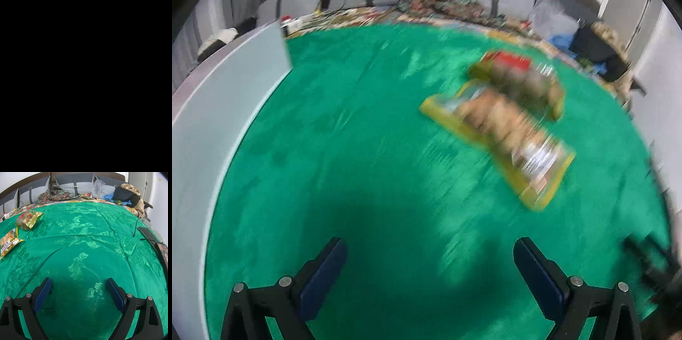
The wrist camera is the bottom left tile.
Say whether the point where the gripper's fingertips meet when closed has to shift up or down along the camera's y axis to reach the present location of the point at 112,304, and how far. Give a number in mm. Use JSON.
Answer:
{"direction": "down", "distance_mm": 29}

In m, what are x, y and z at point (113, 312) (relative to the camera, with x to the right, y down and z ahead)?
(0.043, 0.078, 0.086)

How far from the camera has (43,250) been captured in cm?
14.9

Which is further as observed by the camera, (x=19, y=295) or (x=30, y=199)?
(x=30, y=199)

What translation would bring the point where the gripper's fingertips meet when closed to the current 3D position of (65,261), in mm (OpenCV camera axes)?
(-24, -30, 8)

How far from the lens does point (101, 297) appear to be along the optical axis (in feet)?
0.331

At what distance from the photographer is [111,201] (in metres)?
0.781

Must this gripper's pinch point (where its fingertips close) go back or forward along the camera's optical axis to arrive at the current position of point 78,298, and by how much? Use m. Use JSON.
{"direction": "back", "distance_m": 0.030}

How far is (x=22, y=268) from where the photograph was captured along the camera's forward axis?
0.119 metres

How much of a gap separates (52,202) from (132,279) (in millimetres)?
925

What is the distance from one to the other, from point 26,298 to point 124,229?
0.893ft

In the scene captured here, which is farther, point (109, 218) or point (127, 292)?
point (109, 218)

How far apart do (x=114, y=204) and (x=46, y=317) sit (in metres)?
1.023

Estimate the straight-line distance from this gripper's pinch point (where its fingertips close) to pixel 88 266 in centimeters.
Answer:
2.7

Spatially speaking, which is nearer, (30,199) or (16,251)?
(16,251)

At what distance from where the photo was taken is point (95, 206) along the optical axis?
0.350 metres

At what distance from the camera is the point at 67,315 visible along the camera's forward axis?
3.25 inches

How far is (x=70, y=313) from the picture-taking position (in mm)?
85

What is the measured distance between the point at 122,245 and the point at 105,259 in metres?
0.066

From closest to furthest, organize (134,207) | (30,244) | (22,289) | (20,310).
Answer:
(20,310)
(22,289)
(30,244)
(134,207)

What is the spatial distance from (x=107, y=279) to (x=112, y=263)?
3.3 centimetres

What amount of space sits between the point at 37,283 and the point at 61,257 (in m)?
0.063

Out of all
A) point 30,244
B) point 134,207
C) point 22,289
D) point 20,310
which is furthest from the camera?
point 134,207

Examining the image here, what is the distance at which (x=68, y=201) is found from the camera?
0.685 meters

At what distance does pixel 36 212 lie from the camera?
19.2cm

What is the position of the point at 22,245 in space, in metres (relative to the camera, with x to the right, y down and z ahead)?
(-0.157, -0.028, 0.158)

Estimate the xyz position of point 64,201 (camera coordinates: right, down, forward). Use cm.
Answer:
(-19.2, -55.9, 66.6)
